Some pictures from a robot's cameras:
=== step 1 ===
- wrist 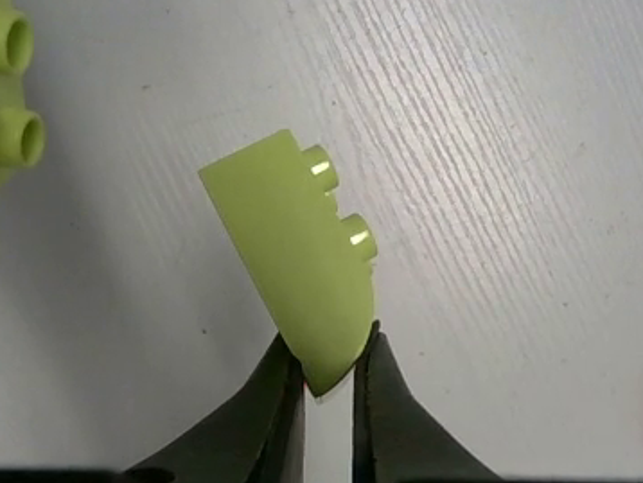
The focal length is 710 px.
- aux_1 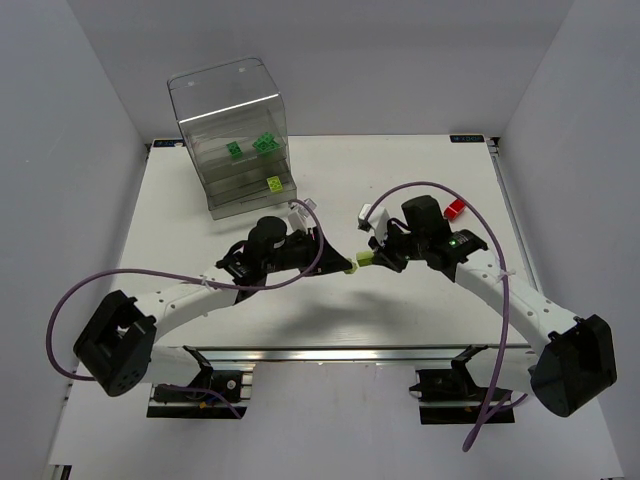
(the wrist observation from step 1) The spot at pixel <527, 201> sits 27.9 centimetres from the camera.
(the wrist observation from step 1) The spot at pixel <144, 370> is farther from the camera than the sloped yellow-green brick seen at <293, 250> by 15.4 centimetres.
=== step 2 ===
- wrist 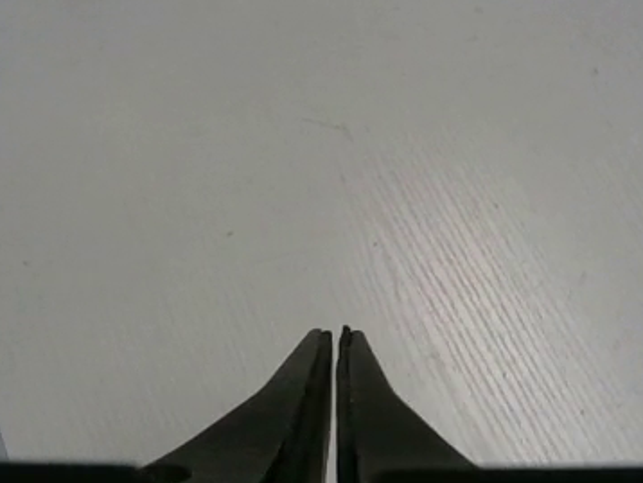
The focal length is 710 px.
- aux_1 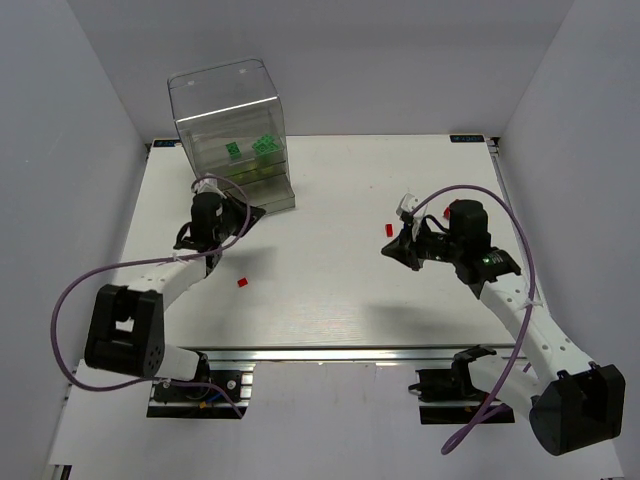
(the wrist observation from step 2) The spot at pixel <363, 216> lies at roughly 34.8 centimetres from the camera.
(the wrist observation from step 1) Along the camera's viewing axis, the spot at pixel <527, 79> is 27.7 centimetres out.
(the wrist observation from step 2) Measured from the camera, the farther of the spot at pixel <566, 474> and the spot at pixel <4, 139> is the spot at pixel <4, 139>.
